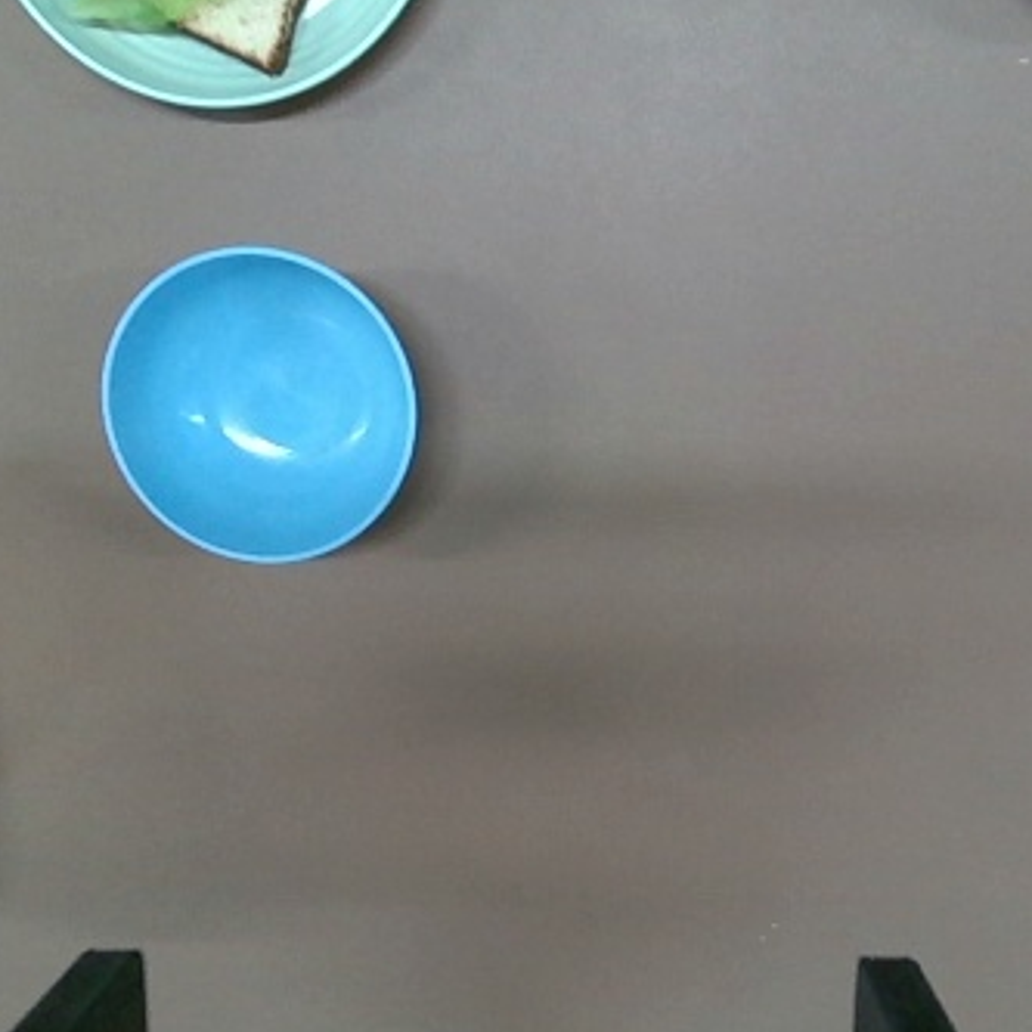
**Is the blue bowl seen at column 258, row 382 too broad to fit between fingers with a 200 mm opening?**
No

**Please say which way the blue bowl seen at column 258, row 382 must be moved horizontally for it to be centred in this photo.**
Right

